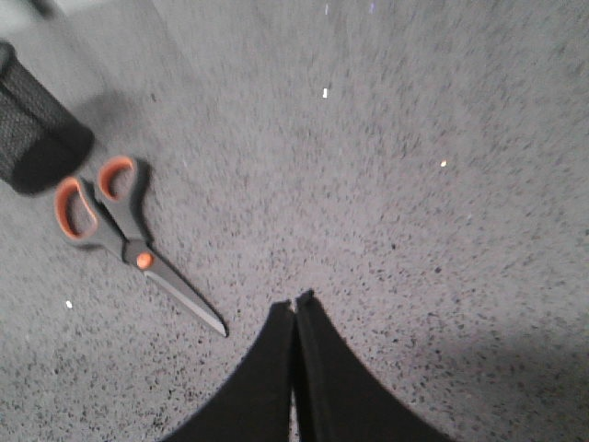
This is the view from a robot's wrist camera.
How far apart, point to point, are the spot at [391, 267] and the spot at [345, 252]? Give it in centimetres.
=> About 3 cm.
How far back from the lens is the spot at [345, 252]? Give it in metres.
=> It's about 0.26 m away.
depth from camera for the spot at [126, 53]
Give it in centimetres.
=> The camera is 47 cm from the spot at [126, 53].
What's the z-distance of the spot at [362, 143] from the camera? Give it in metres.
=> Approximately 0.30 m.
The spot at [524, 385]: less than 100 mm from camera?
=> No.
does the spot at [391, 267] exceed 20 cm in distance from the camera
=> Yes.
